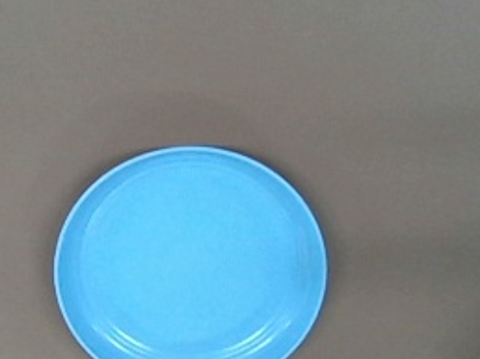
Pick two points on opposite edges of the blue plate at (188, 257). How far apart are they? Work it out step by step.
True size ≈ 19.9 cm
Edge pixels: (54, 270), (324, 270)
Size in the image = 324 - 54 = 270 px
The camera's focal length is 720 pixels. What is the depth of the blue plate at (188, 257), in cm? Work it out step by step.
Depth = focal length · true size / size in the image = 720 · 19.9 / 270 = 53.1 cm
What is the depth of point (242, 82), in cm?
49.6
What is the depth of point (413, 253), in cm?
53.8
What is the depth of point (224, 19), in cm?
48.1
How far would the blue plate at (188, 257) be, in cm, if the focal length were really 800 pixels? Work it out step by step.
Depth = focal length · true size / size in the image = 800 · 19.9 / 270 = 59.0 cm
